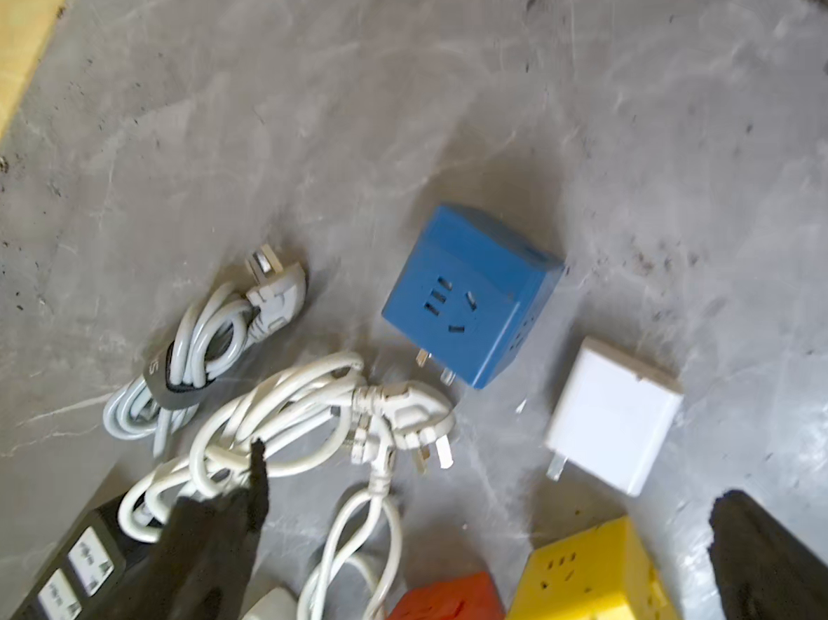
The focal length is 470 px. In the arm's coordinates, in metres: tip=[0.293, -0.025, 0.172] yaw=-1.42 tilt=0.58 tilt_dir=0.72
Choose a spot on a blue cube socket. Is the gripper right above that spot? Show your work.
Blue cube socket: at (474, 286)
Spot straight below the gripper: (573, 367)
Offset right in the image ≈ -0.038 m
Offset up in the image ≈ 0.037 m
Image right, in the arm's axes = (cos(yaw), sin(yaw)) = (cos(-1.42), sin(-1.42)) = (0.150, -0.989)
Image up, in the arm's axes = (-sin(yaw), cos(yaw)) = (0.989, 0.150)
Move = offset right × image right + offset up × image up = -0.038 × (0.150, -0.989) + 0.037 × (0.989, 0.150) = (0.031, 0.043) m
Target = tip + move = (0.293, -0.025) + (0.031, 0.043) = (0.324, 0.018) m
Distance to move = √(0.031² + 0.043²) = 0.053 m
Lined up (within 0.02 m)? 0.053 ≥ 0.02, so no
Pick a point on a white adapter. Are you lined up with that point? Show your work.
White adapter: at (619, 403)
Spot straight below the gripper: (573, 367)
Offset right in the image ≈ 0.021 m
Offset up in the image ≈ -0.013 m
Image right, in the arm's axes = (cos(yaw), sin(yaw)) = (cos(-1.42), sin(-1.42)) = (0.150, -0.989)
Image up, in the arm's axes = (-sin(yaw), cos(yaw)) = (0.989, 0.150)
Move = offset right × image right + offset up × image up = 0.021 × (0.150, -0.989) + (-0.013) × (0.989, 0.150) = (-0.010, -0.023) m
Target = tip + move = (0.293, -0.025) + (-0.010, -0.023) = (0.283, -0.048) m
Distance to move = √((-0.010)² + (-0.023)²) = 0.025 m
Lined up (within 0.02 m)? 0.025 ≥ 0.02, so no
